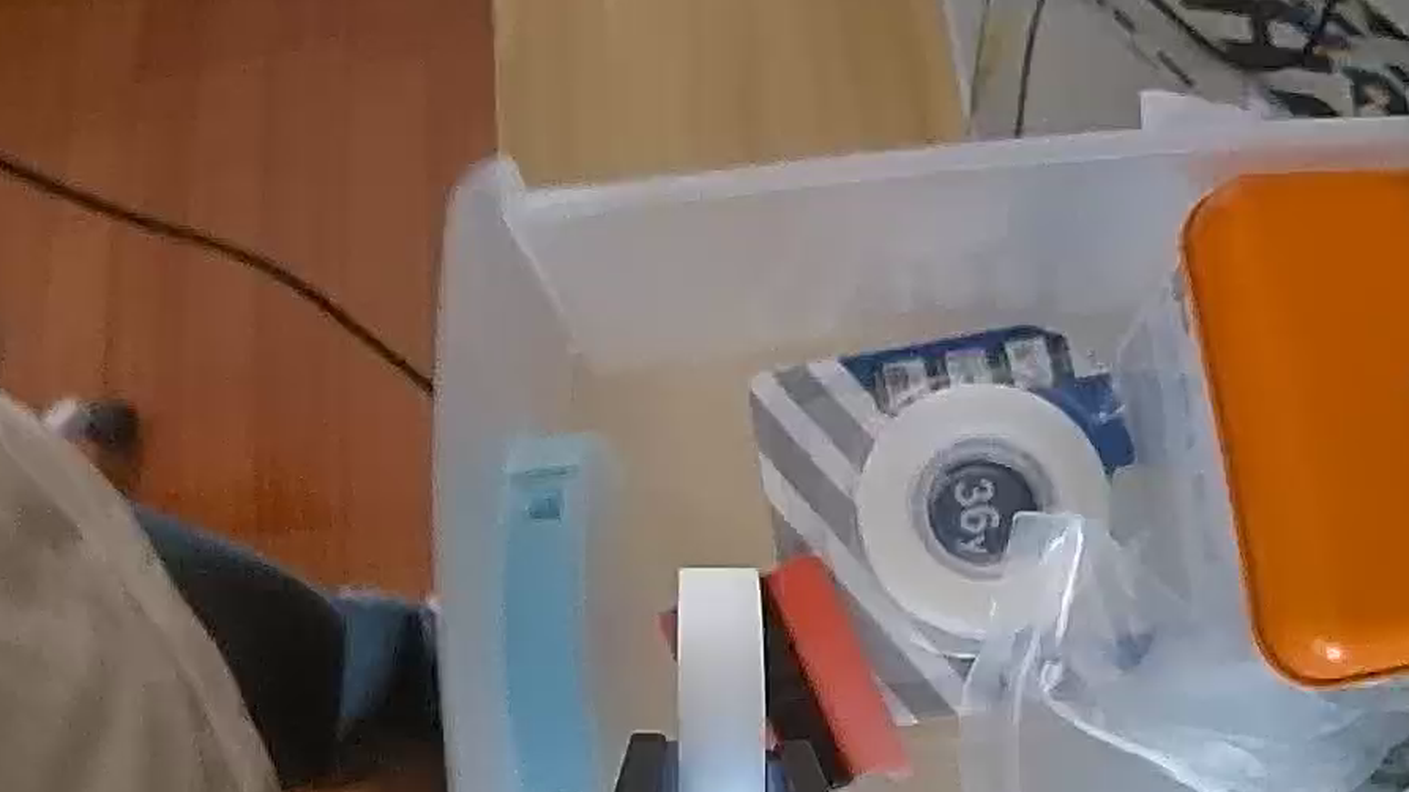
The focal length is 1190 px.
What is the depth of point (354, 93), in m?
1.257
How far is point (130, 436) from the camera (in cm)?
122.0
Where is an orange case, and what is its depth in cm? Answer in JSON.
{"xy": [1326, 314], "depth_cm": 18.0}
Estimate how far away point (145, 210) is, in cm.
125.6
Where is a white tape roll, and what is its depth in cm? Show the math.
Location: (949, 472)
Edge pixels: (880, 580), (1062, 409)
Size in the image = √((1062 − 880)² + (580 − 409)²) = 250 px
True size ≈ 5.4 cm
Depth = focal length × true size / size in the image = 1190 × 5.4 / 250 = 25.7 cm
